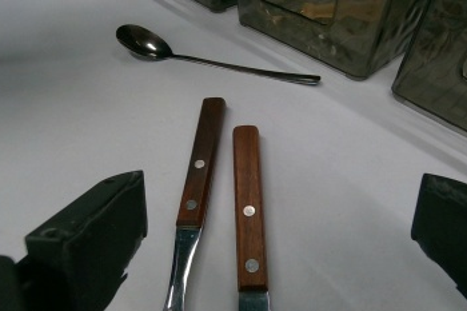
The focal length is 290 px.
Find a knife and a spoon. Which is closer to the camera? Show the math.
Knife: at (191, 215), depth ~ 14.3 cm
Spoon: at (138, 39), depth ~ 25.3 cm
Compare the depths: 14.3 < 25.3
Answer: knife
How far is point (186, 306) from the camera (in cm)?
12.4
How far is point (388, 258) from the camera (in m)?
0.132
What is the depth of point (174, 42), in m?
0.278
